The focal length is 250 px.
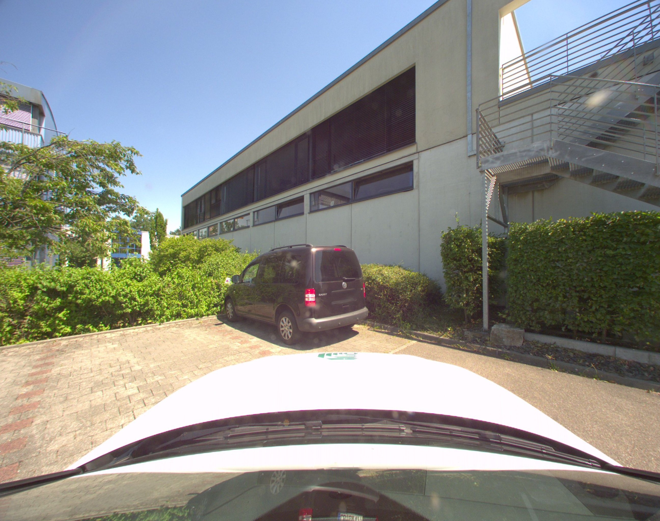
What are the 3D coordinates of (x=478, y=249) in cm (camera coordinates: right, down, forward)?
(286, -18, 493)

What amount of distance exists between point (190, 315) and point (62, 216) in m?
4.97

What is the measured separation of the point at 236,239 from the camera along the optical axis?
58.0 ft

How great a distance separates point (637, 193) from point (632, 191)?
0.06 meters

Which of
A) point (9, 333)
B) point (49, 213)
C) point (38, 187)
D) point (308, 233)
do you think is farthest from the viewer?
point (308, 233)

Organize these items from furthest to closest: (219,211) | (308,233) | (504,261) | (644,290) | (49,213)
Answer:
(219,211), (308,233), (49,213), (504,261), (644,290)

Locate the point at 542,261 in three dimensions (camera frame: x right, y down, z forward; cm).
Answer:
(334, 4, 397)

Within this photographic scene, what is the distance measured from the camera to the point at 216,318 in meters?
6.78

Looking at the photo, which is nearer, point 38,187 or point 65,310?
point 65,310

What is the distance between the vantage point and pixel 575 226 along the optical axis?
12.3ft

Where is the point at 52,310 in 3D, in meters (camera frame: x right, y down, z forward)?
(-5.75, 1.03, 5.04)

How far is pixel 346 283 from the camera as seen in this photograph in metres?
4.78

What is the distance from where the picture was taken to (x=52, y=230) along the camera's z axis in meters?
6.76

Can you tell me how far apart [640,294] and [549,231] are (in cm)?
127

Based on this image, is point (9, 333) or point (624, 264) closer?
point (624, 264)

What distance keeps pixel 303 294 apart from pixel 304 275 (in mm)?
347

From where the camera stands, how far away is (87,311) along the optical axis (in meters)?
5.41

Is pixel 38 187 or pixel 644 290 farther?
pixel 38 187

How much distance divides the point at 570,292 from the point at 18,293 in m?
9.76

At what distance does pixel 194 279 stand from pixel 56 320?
9.20 feet

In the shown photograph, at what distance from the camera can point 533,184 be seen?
5850 millimetres

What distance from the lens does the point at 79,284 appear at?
5156 millimetres

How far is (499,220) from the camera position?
548cm
